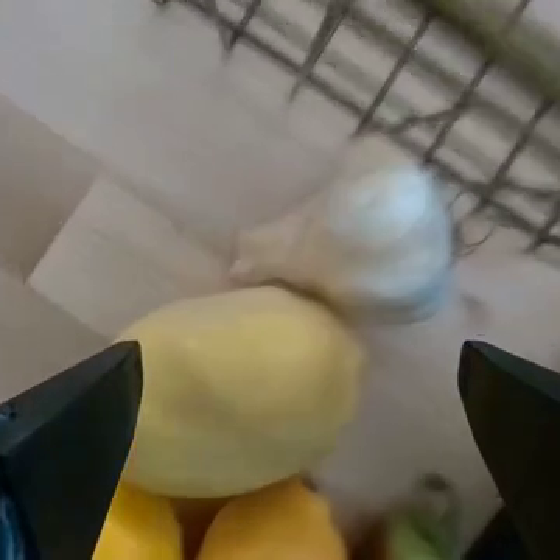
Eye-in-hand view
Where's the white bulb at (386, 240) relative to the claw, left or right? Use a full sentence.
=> For alignment with the white bulb at (386, 240), the direction of travel is right.
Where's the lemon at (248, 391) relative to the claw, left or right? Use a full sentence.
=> For alignment with the lemon at (248, 391), the direction of travel is left.
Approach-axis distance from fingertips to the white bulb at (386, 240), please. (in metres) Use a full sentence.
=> In the pointing direction, the distance still to close between the jaws and the white bulb at (386, 240) is 0.029m.
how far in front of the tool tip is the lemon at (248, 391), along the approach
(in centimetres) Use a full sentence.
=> Along the tool axis, the lemon at (248, 391) sits beyond the tool tip by 0.6cm.
